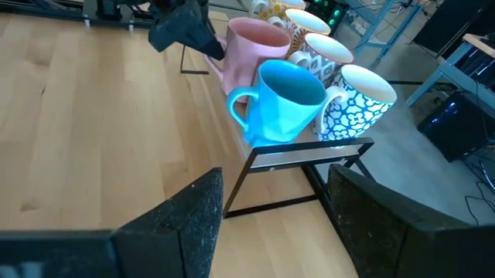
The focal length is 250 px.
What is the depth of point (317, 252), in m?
0.43
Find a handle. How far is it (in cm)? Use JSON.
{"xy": [240, 92], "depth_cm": 27.9}
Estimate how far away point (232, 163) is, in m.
0.50
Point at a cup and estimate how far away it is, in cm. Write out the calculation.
Location: (322, 54)
Opposite edges: (302, 43), (337, 68)
Span in the image = sqrt((337 - 302)**2 + (68 - 43)**2) = 43 px
Real span ~ 6.3 cm
Distance = focal length * real span / span in the image = 250 * 6.3 / 43 = 36.6 cm
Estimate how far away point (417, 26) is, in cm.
340.4
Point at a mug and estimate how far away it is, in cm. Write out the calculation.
Location: (346, 116)
Opposite edges: (316, 136), (378, 74)
Span in the image = sqrt((378 - 316)**2 + (136 - 74)**2) = 88 px
Real span ~ 12.5 cm
Distance = focal length * real span / span in the image = 250 * 12.5 / 88 = 35.5 cm
